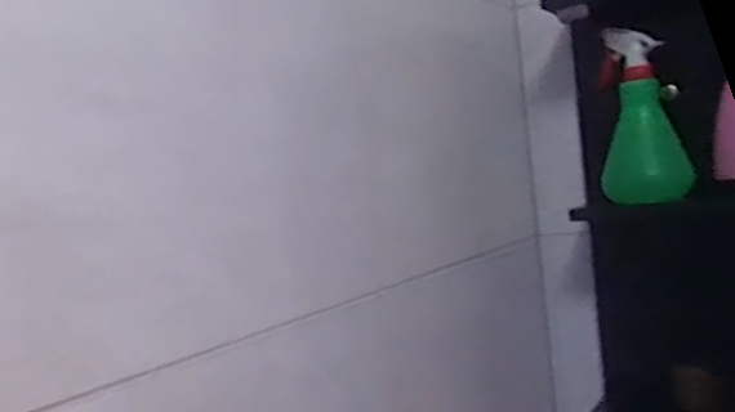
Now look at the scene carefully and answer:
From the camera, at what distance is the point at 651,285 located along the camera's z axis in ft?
2.763

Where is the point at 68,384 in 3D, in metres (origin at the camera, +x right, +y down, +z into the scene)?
(-0.158, 0.094, 0.390)

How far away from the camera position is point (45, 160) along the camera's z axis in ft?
1.294

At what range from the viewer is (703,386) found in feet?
2.932

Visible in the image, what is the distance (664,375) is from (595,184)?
250mm

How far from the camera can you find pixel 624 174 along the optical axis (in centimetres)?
84.2

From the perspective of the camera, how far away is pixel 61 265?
15.47 inches

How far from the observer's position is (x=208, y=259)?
486mm

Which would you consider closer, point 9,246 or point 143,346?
point 9,246

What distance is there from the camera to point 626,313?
89.1cm

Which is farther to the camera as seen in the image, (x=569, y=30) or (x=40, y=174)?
(x=569, y=30)

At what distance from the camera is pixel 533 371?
3.068ft

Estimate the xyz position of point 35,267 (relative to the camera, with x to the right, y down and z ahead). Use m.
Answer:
(-0.171, 0.032, 0.379)

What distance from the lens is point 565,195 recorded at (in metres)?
0.968

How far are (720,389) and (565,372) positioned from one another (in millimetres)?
180

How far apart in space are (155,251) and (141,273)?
0.018 meters

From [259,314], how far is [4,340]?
18.7 centimetres

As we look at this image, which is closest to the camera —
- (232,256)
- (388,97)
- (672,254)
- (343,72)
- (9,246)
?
(9,246)

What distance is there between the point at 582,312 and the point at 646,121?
24.5 centimetres

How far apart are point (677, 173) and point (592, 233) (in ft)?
0.373

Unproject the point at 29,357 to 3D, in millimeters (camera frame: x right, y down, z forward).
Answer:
(-172, 77, 374)

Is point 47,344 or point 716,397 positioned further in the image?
point 716,397

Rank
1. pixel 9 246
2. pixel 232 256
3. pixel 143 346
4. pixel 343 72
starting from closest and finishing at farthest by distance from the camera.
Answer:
pixel 9 246 < pixel 143 346 < pixel 232 256 < pixel 343 72
